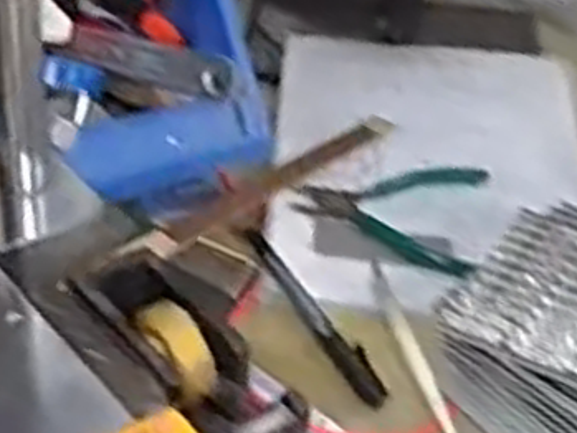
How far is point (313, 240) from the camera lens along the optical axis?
64.4 centimetres

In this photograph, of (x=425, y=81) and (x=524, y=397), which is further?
(x=425, y=81)

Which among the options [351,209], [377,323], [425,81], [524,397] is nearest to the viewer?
[524,397]

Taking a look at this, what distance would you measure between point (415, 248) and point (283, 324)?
0.11 m

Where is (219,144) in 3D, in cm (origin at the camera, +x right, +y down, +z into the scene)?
(-4.1, -4.3, 65.6)

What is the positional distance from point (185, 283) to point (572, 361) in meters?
0.21

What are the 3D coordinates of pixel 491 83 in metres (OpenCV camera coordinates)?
(0.152, -0.099, 0.821)

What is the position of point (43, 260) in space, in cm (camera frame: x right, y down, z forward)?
(-11.4, 2.0, 51.5)

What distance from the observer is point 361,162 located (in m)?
0.70

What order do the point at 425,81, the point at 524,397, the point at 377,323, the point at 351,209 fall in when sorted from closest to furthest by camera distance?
1. the point at 524,397
2. the point at 377,323
3. the point at 351,209
4. the point at 425,81

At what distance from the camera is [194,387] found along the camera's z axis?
1.569 ft

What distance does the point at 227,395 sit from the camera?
48.2 cm

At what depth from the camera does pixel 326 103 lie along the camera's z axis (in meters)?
0.78

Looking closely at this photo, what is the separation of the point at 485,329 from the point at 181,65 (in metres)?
0.25

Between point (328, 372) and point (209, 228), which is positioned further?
point (209, 228)

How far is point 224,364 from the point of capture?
485 mm

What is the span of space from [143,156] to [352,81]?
229 millimetres

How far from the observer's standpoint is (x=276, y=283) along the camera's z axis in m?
0.60

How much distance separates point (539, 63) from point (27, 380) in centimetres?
45.7

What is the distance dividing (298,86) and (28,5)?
322 mm

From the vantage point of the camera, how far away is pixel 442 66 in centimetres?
82.8

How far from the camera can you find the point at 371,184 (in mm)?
691

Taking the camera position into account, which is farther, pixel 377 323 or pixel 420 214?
pixel 420 214
